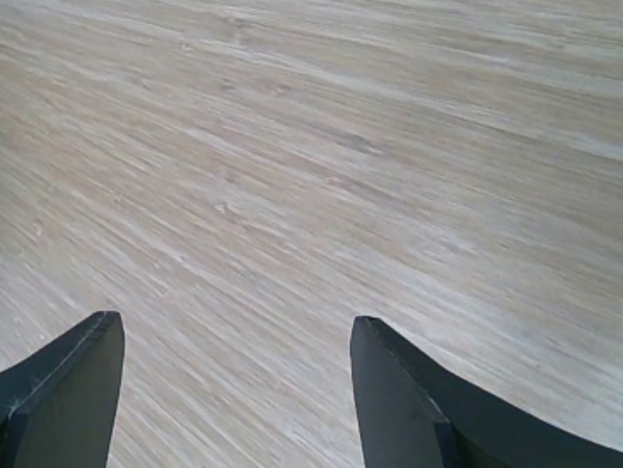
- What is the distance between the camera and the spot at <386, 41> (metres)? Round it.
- 0.26 metres, roughly.
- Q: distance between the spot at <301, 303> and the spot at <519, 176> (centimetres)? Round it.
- Straight line: 11 centimetres.
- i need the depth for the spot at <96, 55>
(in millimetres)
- 389 millimetres, roughly.
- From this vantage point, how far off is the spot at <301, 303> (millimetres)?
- Depth: 290 millimetres.
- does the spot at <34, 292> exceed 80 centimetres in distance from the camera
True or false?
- false
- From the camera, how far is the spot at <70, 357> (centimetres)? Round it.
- Its depth is about 11 centimetres.
